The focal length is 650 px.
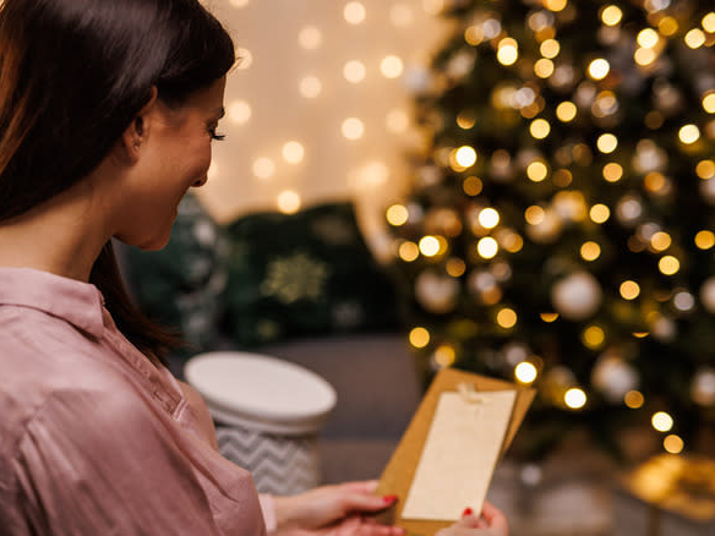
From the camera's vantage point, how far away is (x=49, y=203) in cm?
56

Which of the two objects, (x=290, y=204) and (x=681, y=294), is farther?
(x=290, y=204)

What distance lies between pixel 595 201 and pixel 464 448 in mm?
1251

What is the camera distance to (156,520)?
507mm

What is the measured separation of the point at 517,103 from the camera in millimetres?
1904

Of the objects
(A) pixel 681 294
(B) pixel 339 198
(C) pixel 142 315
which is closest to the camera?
(C) pixel 142 315

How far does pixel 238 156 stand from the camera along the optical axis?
235 cm

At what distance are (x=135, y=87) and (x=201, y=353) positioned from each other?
1.43 meters

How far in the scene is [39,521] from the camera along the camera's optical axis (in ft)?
1.55

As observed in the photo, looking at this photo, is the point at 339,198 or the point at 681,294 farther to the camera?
the point at 339,198

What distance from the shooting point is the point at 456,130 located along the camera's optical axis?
79.7 inches

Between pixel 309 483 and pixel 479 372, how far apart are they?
972 mm

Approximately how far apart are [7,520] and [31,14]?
1.30 ft

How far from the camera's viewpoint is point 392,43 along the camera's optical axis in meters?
2.48

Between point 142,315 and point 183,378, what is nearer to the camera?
point 142,315

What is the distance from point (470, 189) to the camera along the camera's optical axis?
2.09 meters

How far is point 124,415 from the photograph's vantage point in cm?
48

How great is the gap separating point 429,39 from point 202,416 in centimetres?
210

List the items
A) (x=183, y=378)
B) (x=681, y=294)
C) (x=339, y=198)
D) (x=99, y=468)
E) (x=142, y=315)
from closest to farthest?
1. (x=99, y=468)
2. (x=142, y=315)
3. (x=183, y=378)
4. (x=681, y=294)
5. (x=339, y=198)

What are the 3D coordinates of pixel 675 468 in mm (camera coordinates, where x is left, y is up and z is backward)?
(-1006, -635, -2086)

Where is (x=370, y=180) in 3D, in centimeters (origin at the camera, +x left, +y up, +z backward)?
(-5, 35, -257)

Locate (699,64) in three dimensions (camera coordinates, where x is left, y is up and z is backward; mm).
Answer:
(-982, 585, -1891)

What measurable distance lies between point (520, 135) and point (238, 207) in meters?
1.05
